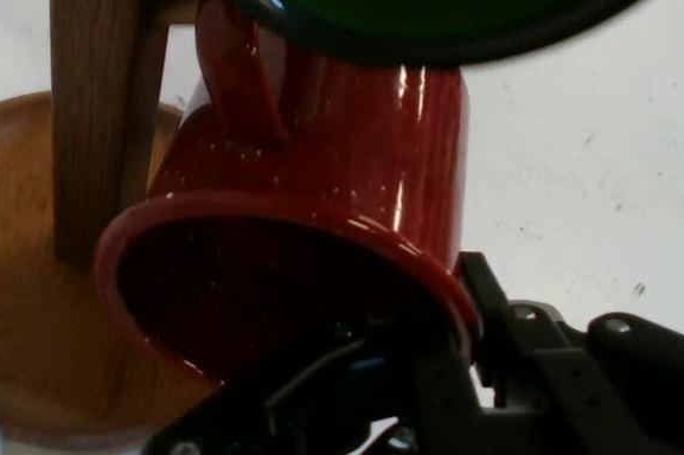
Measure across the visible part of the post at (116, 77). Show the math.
Physical size ≈ 2.8 cm
Edges: (51, 77), (161, 77)
Size in the image = 161 - 51 = 110 px
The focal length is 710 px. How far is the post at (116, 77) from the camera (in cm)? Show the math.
Depth = focal length * physical size / size in the image = 710 * 2.8 / 110 = 18.1 cm
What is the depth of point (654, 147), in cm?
41.9
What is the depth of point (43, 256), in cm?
25.3
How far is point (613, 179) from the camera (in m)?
0.393
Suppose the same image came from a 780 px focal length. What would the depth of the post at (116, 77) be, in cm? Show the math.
Depth = focal length * physical size / size in the image = 780 * 2.8 / 110 = 19.9 cm
